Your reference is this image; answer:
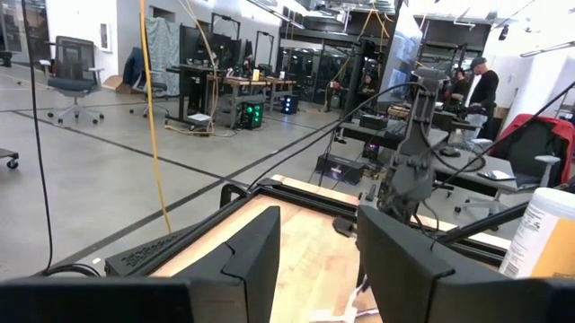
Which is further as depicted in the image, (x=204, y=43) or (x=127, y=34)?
(x=127, y=34)

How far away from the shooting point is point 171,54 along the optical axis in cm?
556.9

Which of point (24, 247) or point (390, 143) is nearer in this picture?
point (390, 143)

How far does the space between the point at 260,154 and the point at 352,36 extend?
3476 mm

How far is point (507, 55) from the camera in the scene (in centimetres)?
503.2

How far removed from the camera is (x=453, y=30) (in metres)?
5.277

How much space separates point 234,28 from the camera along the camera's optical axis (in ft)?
18.136

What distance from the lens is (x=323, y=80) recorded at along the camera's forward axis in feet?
20.050

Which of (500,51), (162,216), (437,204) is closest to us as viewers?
(162,216)

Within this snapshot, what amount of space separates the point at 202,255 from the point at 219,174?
2.637m

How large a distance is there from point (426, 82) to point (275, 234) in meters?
0.604

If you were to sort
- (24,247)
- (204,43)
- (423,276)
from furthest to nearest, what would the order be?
1. (204,43)
2. (24,247)
3. (423,276)

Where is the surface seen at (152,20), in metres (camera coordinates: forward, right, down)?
(5.557, -2.650, -2.781)

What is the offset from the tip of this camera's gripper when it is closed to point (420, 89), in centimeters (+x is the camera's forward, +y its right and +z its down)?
(48.1, 25.6, -17.2)

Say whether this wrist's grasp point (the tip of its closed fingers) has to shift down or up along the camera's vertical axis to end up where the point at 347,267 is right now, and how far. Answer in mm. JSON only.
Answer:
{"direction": "down", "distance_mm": 190}

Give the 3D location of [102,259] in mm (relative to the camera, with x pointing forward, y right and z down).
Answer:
(1671, -1084, 555)

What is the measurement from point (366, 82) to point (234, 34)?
190.37 inches

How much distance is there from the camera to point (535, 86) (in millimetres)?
4904

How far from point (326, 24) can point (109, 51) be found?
4173mm

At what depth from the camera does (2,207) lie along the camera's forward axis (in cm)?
197.7

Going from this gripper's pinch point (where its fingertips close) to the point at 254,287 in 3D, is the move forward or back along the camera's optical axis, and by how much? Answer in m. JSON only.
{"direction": "back", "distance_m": 0.043}

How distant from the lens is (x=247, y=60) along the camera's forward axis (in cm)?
530.8

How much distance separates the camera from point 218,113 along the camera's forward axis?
5.032 metres

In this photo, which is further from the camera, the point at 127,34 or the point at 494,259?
the point at 127,34

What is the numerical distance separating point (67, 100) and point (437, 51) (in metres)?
6.525

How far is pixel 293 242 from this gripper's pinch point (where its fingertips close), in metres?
0.551

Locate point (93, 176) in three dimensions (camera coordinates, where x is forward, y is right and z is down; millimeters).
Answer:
(2629, -1786, 110)
